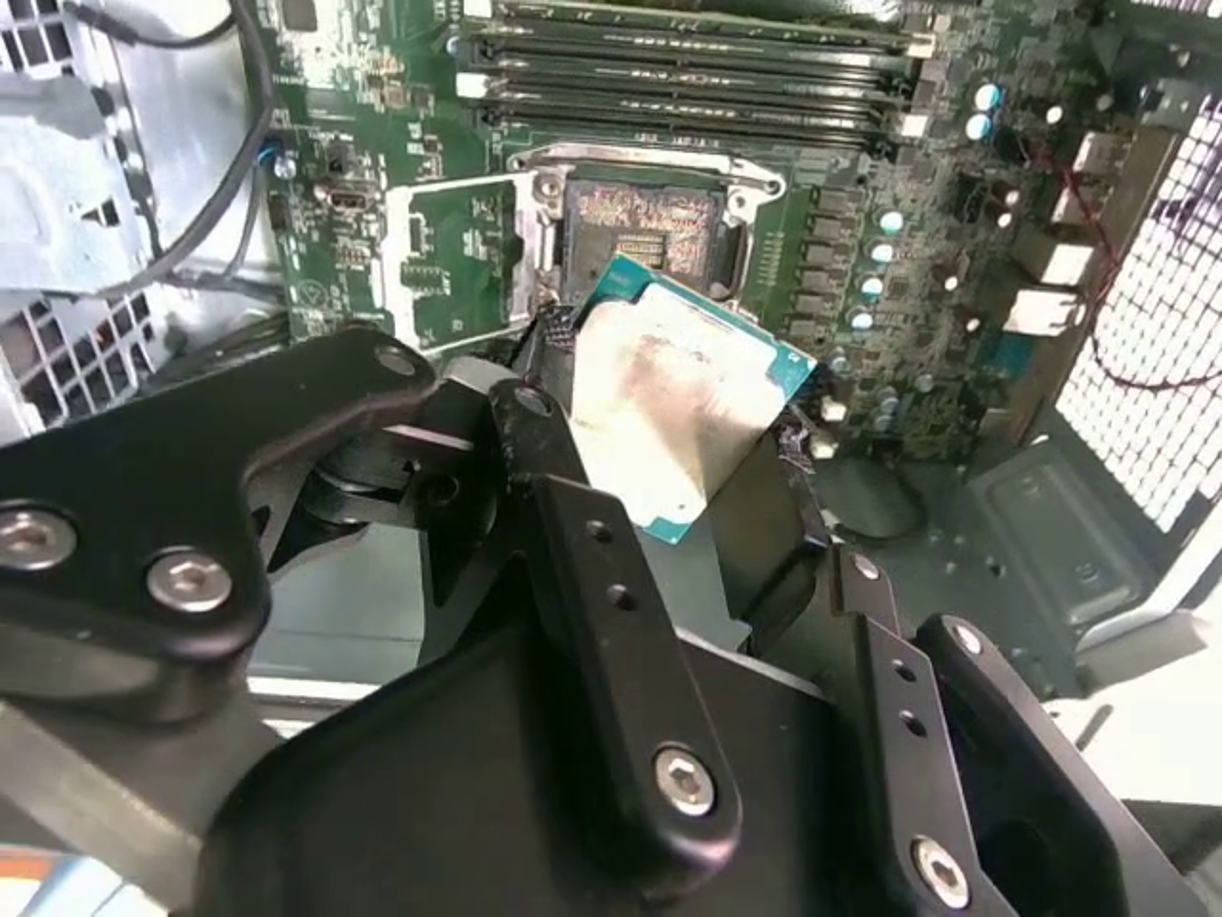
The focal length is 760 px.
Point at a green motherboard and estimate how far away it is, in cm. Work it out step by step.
Pixel: (816, 163)
Edge pixels: (275, 229), (1020, 229)
Apparent size = 1020 − 275 = 745 px
Actual size ≈ 28.5 cm
Depth = focal length × actual size ÷ apparent size = 760 × 28.5 ÷ 745 = 29.1 cm
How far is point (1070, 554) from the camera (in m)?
0.25
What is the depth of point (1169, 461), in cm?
23.0
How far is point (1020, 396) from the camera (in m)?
0.31
